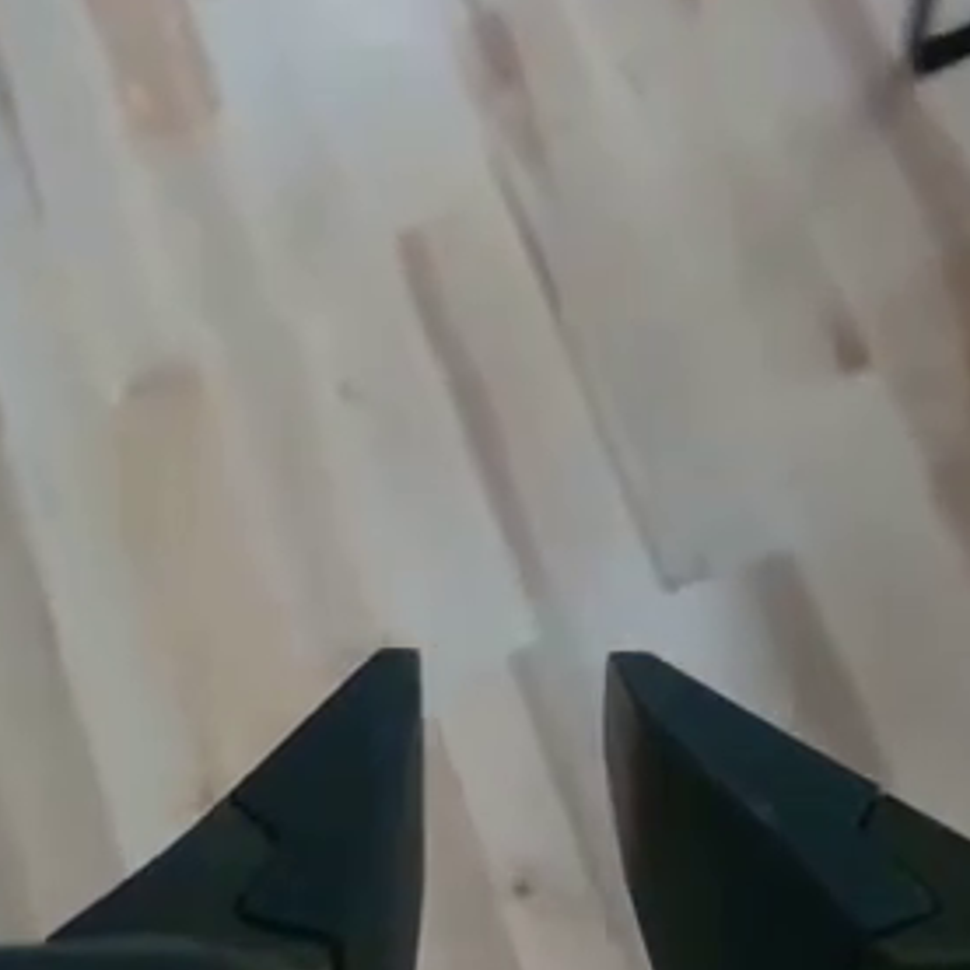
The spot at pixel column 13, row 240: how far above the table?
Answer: 0.0 centimeters
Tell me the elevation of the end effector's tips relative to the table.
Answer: 27.1 centimeters
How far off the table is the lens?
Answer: 37.9 centimeters
